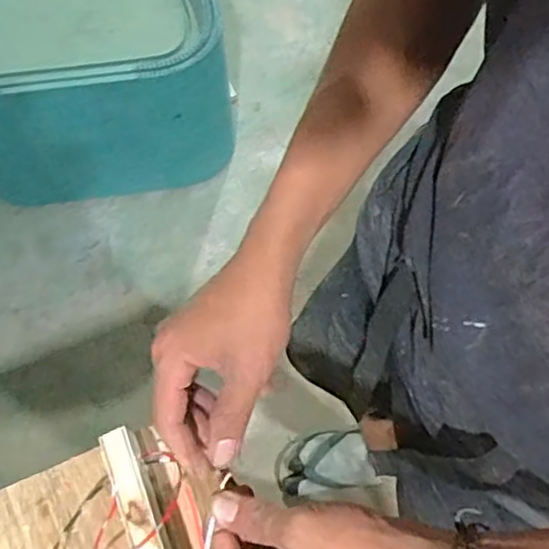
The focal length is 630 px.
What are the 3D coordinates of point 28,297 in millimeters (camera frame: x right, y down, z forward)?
(-561, 50, 1463)

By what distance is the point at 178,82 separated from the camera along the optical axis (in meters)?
1.191

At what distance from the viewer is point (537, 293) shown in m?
0.308

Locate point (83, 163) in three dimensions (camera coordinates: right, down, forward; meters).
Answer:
(-0.418, -0.244, 1.368)

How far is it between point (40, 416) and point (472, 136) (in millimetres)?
1215

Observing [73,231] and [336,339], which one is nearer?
[336,339]

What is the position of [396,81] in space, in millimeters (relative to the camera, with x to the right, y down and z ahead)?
(76, -121, 385)

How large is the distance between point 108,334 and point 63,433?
0.719 feet

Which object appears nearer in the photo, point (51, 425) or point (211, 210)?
point (51, 425)

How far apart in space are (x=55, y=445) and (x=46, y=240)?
1.663 ft

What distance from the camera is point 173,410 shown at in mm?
385

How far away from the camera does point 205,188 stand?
5.186 feet

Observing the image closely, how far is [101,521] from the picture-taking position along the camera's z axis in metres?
0.455

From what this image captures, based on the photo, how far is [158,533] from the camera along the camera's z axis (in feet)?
1.357

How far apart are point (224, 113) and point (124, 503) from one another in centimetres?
108.7

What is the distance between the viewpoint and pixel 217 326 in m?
0.377

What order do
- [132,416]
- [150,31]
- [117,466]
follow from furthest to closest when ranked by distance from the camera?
[132,416], [150,31], [117,466]

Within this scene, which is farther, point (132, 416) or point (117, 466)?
point (132, 416)

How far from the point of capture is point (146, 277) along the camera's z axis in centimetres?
149.9

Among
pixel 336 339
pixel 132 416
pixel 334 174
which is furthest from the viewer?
pixel 132 416

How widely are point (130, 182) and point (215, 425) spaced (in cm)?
118.0

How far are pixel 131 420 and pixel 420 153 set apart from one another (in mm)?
1041

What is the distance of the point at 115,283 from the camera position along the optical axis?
1496 mm
